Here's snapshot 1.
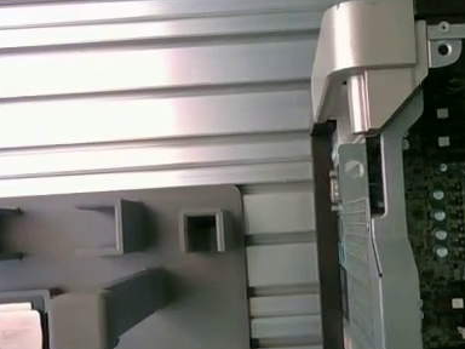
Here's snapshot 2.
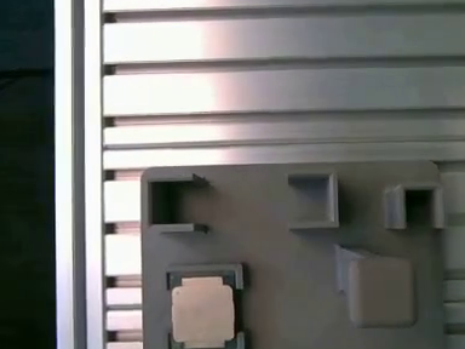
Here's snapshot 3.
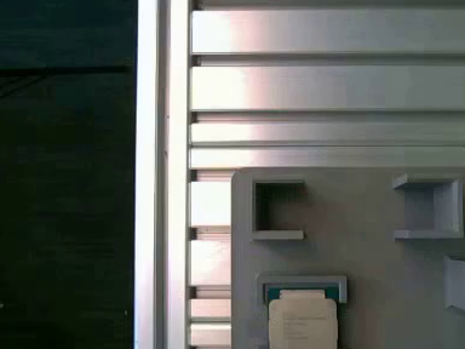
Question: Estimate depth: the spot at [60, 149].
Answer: 1.096 m from the camera.

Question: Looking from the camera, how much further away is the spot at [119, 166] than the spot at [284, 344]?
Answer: 0.784 m behind.

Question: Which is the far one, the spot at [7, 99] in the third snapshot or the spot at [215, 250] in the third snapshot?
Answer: The farther one is the spot at [7, 99] in the third snapshot.

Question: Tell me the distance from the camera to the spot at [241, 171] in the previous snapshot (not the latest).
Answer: Close to 0.353 m.

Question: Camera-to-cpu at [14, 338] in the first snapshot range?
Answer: 0.361 m.

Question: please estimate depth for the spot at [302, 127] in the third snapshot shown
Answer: It's about 0.321 m away.

